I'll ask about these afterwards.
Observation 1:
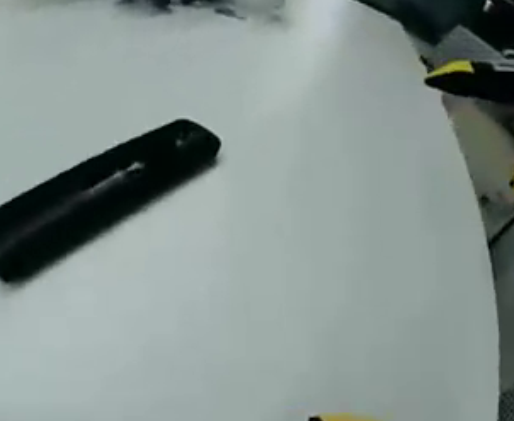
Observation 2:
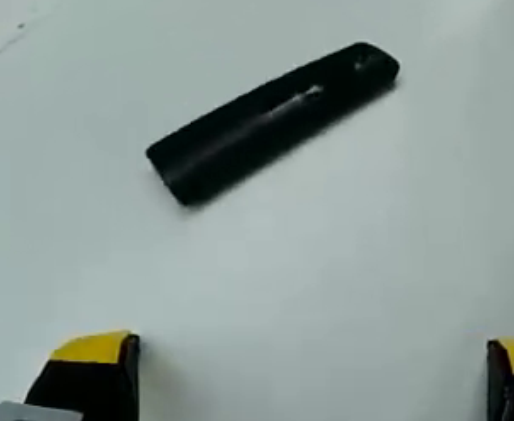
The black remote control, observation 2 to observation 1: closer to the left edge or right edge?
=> left edge
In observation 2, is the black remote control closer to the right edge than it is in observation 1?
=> yes
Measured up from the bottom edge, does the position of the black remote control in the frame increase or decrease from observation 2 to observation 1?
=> decrease
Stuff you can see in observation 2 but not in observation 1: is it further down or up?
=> down
